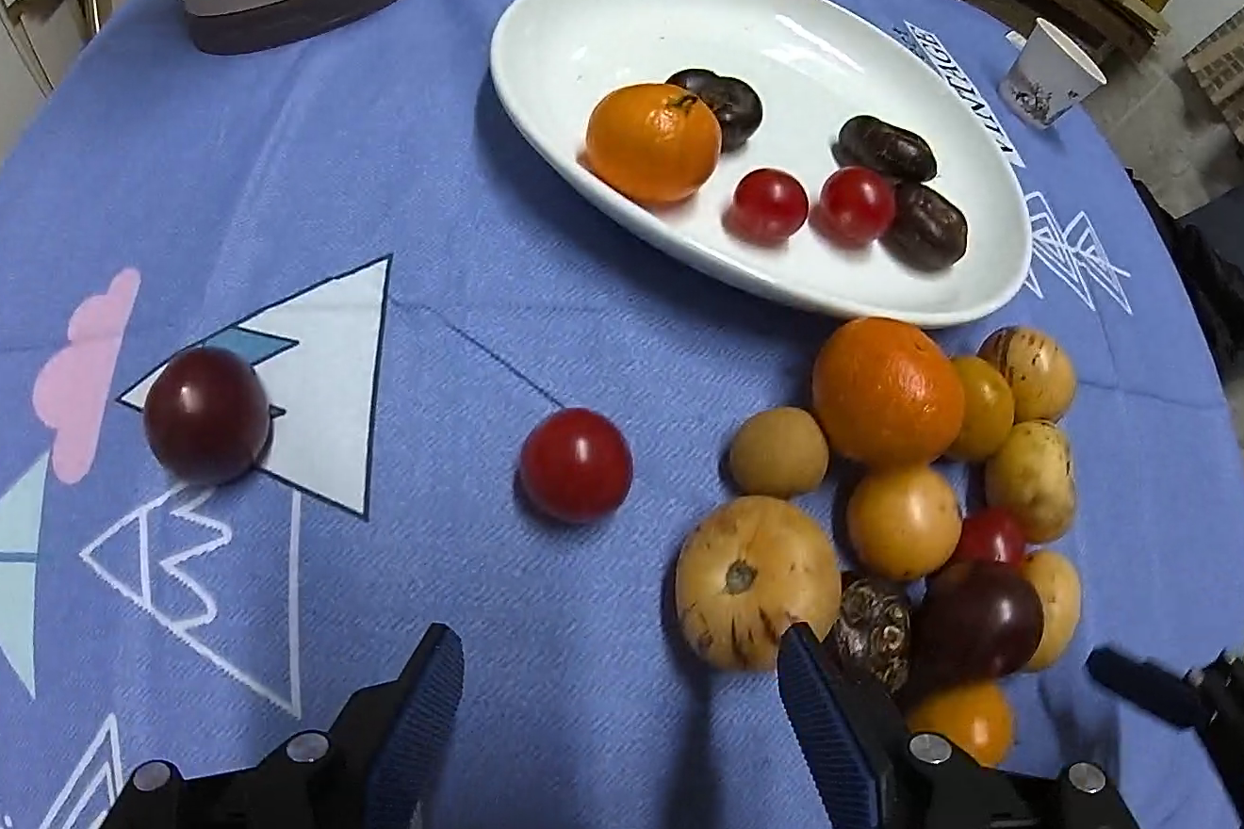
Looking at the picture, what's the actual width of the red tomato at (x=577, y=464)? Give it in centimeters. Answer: 3.1 cm.
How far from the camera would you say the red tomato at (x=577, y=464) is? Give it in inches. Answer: 5.8 in.
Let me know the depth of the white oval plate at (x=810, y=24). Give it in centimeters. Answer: 25.0 cm.
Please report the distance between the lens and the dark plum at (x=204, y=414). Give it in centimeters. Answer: 12.7 cm.
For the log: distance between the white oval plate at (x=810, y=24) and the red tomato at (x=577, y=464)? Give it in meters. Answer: 0.312 m.
